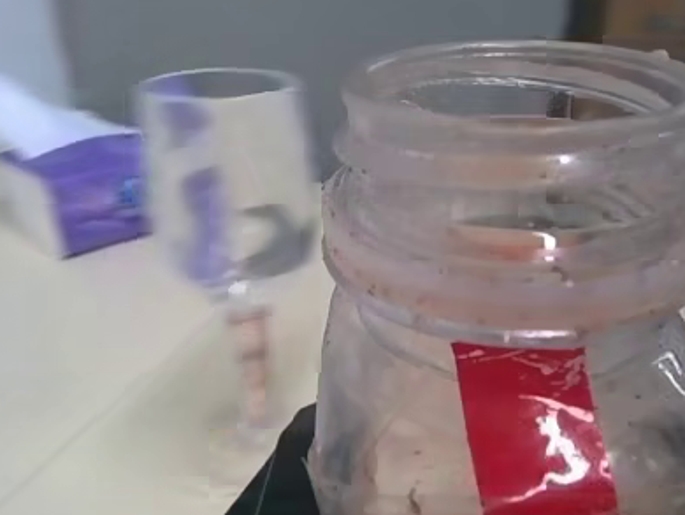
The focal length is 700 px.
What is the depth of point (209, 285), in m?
0.27
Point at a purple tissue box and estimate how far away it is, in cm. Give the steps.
Position in the image: (76, 199)
Opposite edges: (68, 147), (84, 251)
Span in the image = sqrt((84 - 68)**2 + (251 - 147)**2) = 105 px
Physical span ~ 7.5 cm
Distance from the camera = focal length * physical span / span in the image = 700 * 7.5 / 105 = 50.0 cm
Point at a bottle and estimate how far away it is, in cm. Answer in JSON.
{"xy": [587, 457], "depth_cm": 5.9}
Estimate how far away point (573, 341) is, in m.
0.06
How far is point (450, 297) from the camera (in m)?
0.06
